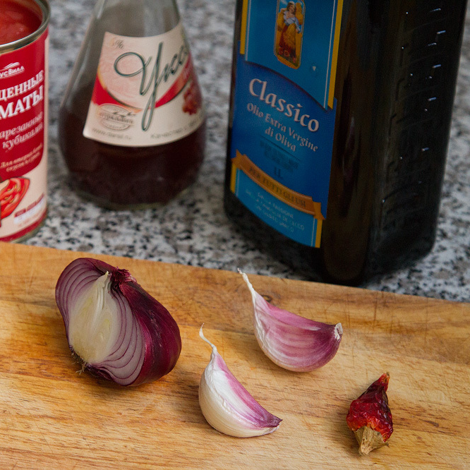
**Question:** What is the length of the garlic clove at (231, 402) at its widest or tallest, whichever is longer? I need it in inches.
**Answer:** About 2 in, I think.

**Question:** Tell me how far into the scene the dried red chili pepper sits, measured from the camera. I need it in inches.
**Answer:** Maybe 20 in.

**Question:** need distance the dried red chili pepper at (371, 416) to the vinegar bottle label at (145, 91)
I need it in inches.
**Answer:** I'd say 8 in.

